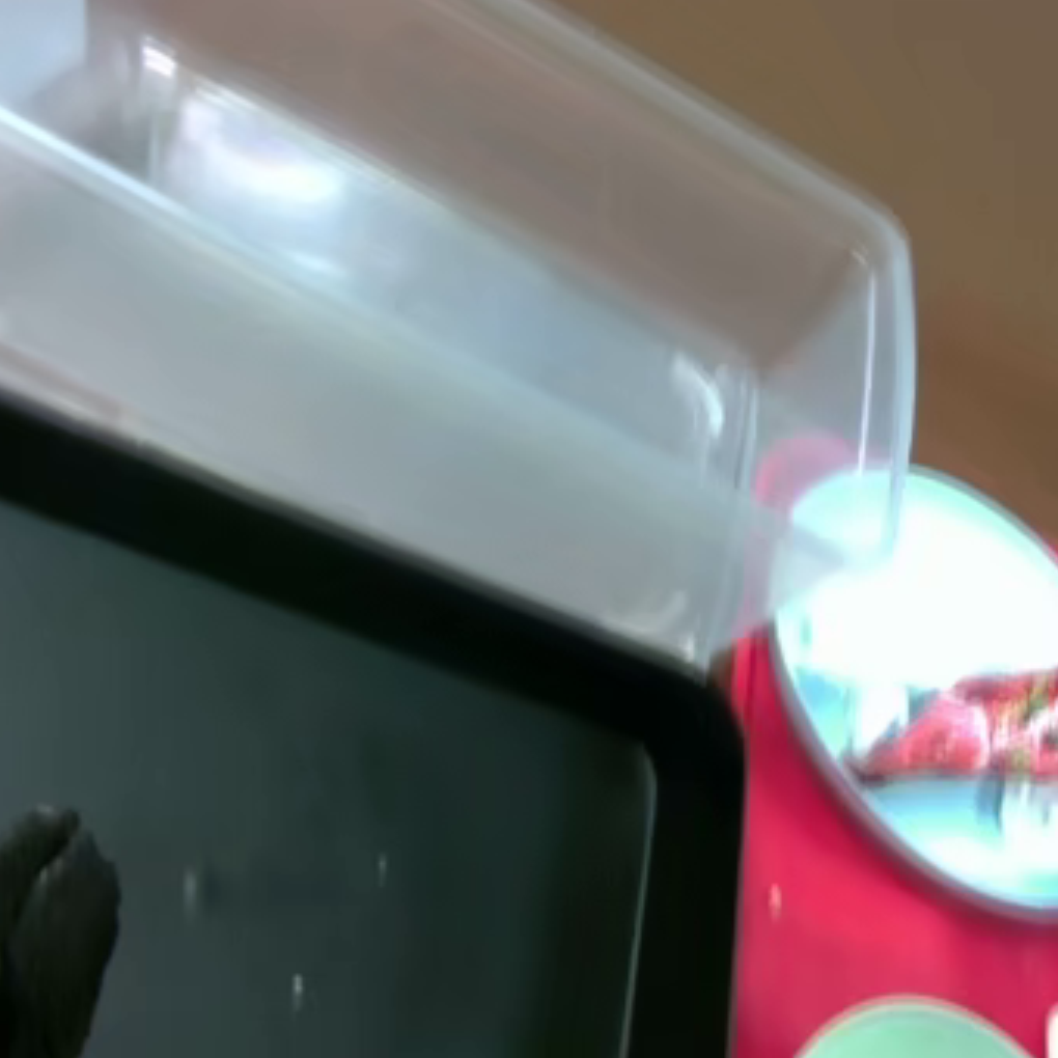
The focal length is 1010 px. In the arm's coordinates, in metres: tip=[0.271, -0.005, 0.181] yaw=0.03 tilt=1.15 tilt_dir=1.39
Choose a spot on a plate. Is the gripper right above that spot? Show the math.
Plate: pixel (972, 608)
Spot straight below the gripper: below the picture
Error right in the picture ≈ 0.269 m
Error up in the picture ≈ 0.200 m
Picture right, in the arm's axes = (cos(yaw), sin(yaw)) = (cos(0.03), sin(0.03)) = (1.000, 0.030)
Picture up, in the arm's axes = (-sin(yaw), cos(yaw)) = (-0.030, 1.000)
Move = error right × picture right + error up × picture up = 0.269 × (1.000, 0.030) + 0.200 × (-0.030, 1.000) = (0.263, 0.208) m
New position = tip + move = (0.271, -0.005) + (0.263, 0.208) = (0.534, 0.203) m
Distance to move = √(0.263² + 0.208²) = 0.335 m
Lined up (within 0.02 m)? 0.335 ≥ 0.02, so no
